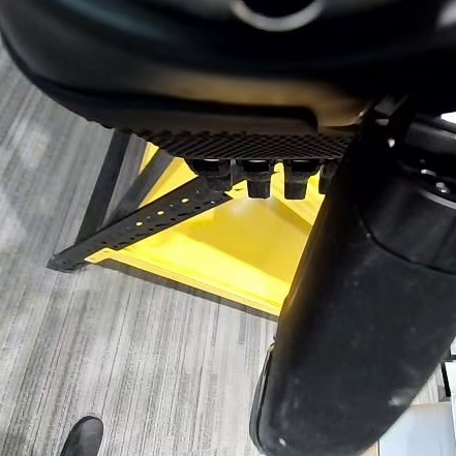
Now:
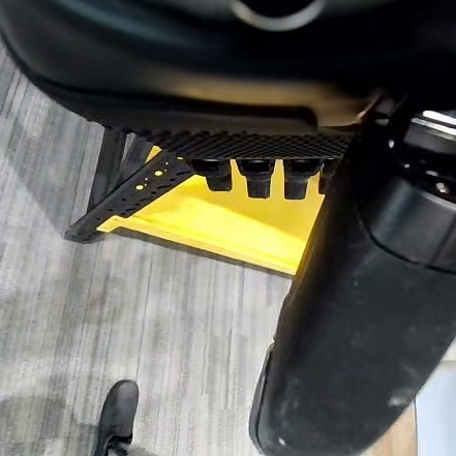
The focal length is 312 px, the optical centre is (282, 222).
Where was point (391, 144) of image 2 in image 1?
on the gripper
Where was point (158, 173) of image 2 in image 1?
[160, 212]
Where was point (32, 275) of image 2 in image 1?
[9, 302]
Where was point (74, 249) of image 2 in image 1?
[55, 278]
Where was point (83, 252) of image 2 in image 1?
[63, 282]
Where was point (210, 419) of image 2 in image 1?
out of view
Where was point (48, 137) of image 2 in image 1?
[43, 169]
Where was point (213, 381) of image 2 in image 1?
[180, 421]
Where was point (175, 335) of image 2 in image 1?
[145, 371]
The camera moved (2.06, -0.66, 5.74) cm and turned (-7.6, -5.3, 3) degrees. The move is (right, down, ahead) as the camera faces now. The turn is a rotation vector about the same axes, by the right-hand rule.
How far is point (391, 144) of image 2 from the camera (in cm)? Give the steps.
In image 1: it moves with the camera, so can't triangulate
Estimated depth ≈ 6.0 cm
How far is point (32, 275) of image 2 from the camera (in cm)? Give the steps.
In image 1: (9, 302)
Lens distortion: small
With the camera's turn undone = (9, 302) rotated by (7.6, 5.3, -3) degrees = (65, 267)
Shift in x = 65 - 32 = 33 px
Pixels from centre = 65 - 282 = -217 px
Depth = (focal length · move right - pixels from centre · move ahead) / shift = (312 · 2.06 - (-217) · 5.74) / 33 = (642.72 - (-1245.58)) / 33 = 1888.3 / 33 = 57.2 cm
